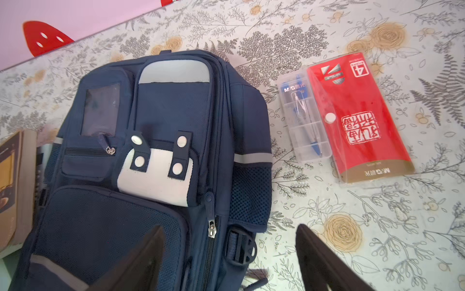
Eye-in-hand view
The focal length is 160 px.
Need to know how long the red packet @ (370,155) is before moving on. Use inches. about 6.4 inches
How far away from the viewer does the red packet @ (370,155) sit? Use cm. about 20.0 centimeters
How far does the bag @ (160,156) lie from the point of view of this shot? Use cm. about 21.0 centimeters
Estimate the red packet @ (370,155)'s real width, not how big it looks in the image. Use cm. about 8.0 centimeters
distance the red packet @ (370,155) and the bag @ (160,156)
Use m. about 0.262 meters
